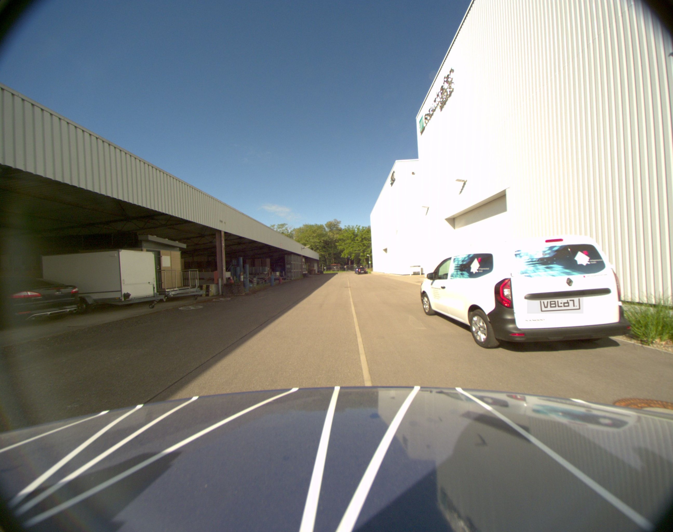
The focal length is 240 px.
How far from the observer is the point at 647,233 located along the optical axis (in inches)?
214

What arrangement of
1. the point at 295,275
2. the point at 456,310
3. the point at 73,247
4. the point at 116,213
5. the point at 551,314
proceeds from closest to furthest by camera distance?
the point at 551,314 → the point at 456,310 → the point at 73,247 → the point at 116,213 → the point at 295,275

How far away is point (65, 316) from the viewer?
7.25 metres

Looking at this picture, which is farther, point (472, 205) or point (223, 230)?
point (223, 230)

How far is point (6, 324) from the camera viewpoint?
245 inches

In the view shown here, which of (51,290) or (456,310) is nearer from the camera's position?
(456,310)

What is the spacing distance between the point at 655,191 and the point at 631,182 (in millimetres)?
562

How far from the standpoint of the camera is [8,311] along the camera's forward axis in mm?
6213

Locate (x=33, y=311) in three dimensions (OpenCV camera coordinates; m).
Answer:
(-8.38, 1.18, 6.51)

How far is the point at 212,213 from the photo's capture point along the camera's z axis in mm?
13085

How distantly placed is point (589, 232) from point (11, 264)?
23.0 meters

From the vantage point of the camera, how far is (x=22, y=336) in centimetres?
637

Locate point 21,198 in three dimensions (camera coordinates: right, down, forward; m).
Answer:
(-13.44, -2.96, 10.04)

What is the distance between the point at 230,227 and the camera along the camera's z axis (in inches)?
594

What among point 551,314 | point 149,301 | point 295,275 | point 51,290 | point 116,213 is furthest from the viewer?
point 295,275

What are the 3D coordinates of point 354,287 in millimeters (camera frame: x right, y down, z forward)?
(1416, 1573, 19834)

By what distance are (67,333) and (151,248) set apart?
589cm

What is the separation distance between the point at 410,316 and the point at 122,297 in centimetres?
1048

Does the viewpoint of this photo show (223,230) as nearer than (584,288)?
No

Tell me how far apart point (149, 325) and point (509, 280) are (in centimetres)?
929

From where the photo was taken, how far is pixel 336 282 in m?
25.3

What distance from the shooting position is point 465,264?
4613 mm

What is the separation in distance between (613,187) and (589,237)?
4.53ft
